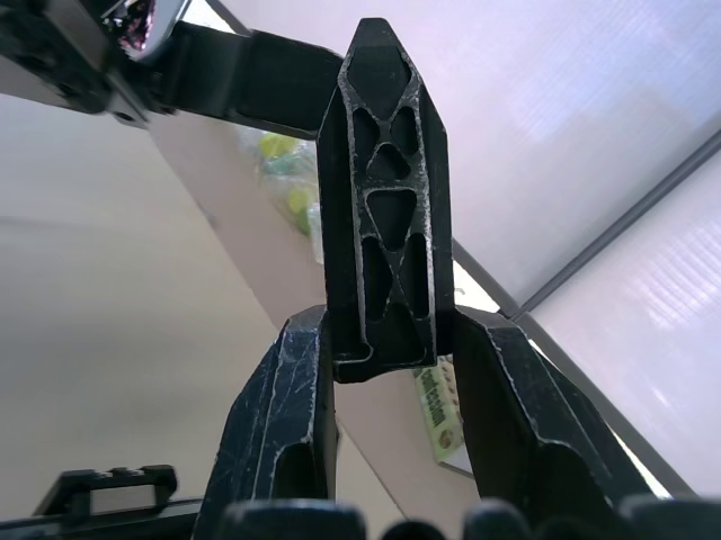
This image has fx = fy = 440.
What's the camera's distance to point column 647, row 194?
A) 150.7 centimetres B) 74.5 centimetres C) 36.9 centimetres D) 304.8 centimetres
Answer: B)
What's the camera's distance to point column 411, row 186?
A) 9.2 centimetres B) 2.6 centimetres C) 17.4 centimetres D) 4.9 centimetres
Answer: A)
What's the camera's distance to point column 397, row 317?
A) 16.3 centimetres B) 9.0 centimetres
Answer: B)
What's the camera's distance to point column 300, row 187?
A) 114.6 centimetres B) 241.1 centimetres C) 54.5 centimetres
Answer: C)
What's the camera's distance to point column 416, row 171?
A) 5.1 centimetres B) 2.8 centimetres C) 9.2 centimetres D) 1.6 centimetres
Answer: C)
